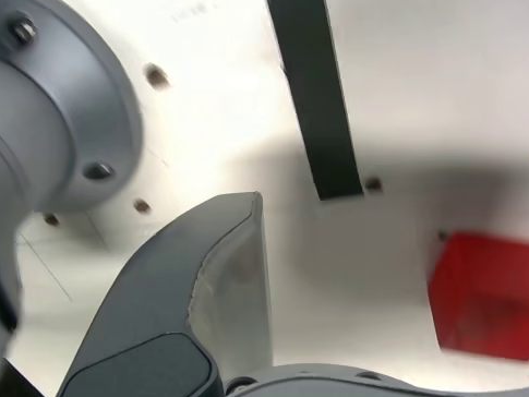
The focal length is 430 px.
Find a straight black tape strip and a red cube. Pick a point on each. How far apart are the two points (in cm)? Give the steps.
Straight black tape strip: pixel (311, 84), depth: about 16.6 cm
Red cube: pixel (496, 297), depth: about 16.9 cm
Gap across the image: about 11.2 cm
Depth gap = 16.9 - 16.6 = 0.3 cm
Total distance = sqrt(gap across the image^2 + depth gap^2) = sqrt(11.2^2 + 0.3^2) = 11.2 cm
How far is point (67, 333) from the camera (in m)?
0.307
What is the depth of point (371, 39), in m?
0.152
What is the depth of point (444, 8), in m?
0.142
